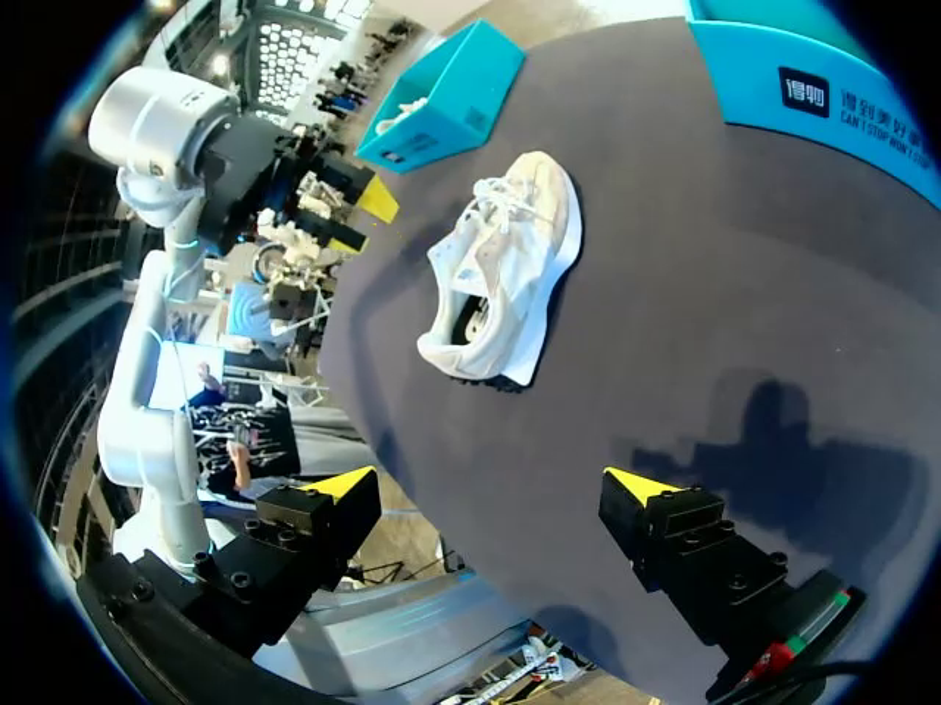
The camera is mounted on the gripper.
[request] What's the shoe located at <510, 246>'s width? Use cm.
[reply] 13.1 centimeters.
[request] Find the depth of the shoe located at <510, 246>. Use cm.
[reply] 27.3 centimeters.
